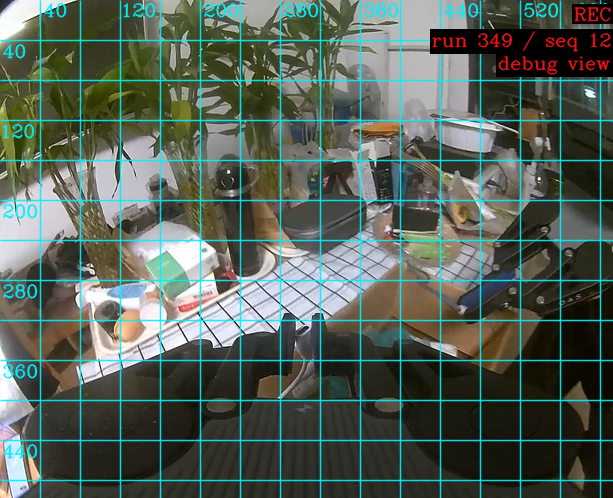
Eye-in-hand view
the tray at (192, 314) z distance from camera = 0.525 m.
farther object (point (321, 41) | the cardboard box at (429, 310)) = Point (321, 41).
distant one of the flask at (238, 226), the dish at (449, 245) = The dish.
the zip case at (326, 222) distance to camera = 0.637 m.
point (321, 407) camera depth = 0.060 m.
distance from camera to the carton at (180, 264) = 0.523 m.
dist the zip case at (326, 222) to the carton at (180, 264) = 0.327 m.
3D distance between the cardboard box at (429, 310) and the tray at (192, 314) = 0.430 m.
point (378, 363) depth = 0.079 m.
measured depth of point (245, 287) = 0.592 m.
